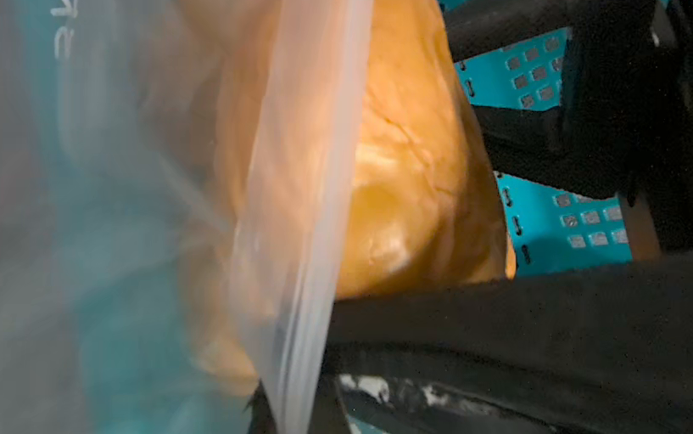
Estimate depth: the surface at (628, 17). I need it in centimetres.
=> 11.5
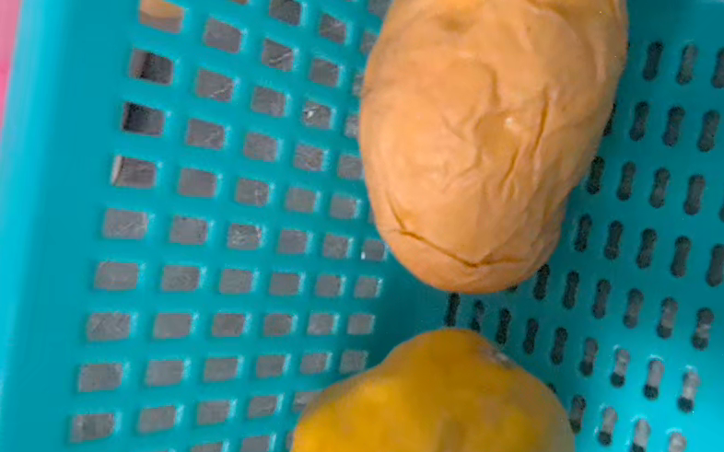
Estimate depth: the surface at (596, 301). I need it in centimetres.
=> 15.8
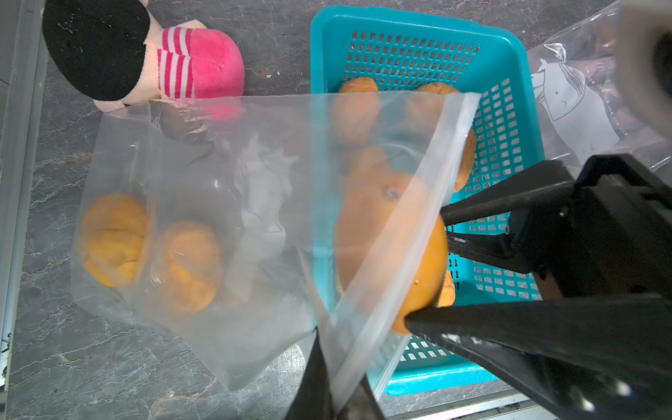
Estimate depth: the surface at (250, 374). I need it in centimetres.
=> 27.6
